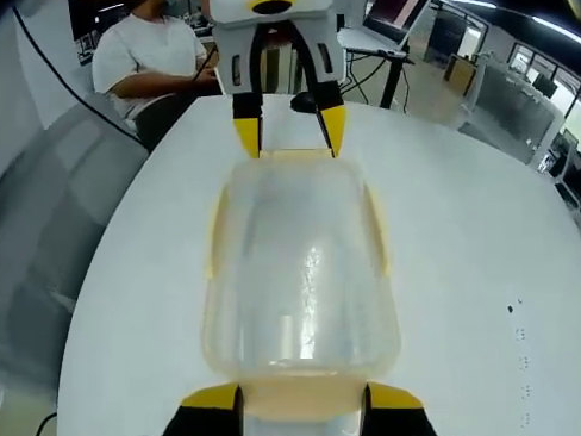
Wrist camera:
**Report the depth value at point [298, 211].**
The depth is 9.1 inches.

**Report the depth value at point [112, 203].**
The depth is 13.2 inches.

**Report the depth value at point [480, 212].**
The depth is 13.7 inches.

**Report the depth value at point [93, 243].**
The depth is 11.7 inches.

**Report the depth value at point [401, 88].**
The depth is 100.4 inches.

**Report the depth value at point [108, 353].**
The depth is 7.4 inches.

